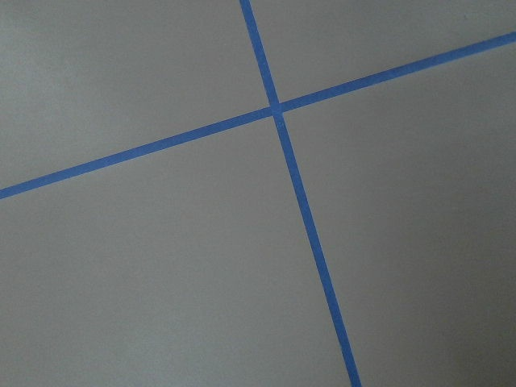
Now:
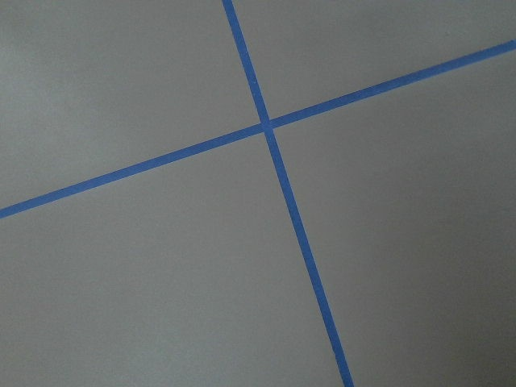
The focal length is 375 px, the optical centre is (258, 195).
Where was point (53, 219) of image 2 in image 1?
[53, 202]
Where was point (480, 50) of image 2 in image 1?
[500, 35]
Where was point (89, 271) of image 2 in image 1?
[89, 255]
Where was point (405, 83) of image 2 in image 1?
[420, 68]
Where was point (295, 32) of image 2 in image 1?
[308, 12]
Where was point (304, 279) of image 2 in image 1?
[311, 268]
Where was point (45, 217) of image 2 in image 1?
[45, 199]
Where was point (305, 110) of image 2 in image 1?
[316, 93]
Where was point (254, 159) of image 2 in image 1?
[262, 143]
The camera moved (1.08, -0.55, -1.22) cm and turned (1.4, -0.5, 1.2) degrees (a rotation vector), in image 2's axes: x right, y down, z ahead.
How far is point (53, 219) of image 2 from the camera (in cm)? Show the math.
Match in image 1: (53, 202)
Lens distortion: small
Without the rotation = (53, 202) rotated by (-1.4, 0.5, -1.2) degrees = (57, 215)
Disparity in x = 57 - 53 = 4 px, too small to triangulate
Estimated depth ≈ 41.3 cm
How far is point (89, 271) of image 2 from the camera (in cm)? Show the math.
Match in image 1: (89, 255)
Lens distortion: small
Without the rotation = (89, 255) rotated by (-1.4, 0.5, -1.2) degrees = (94, 268)
Disparity in x = 94 - 89 = 5 px, too small to triangulate
Estimated depth ≈ 41.1 cm
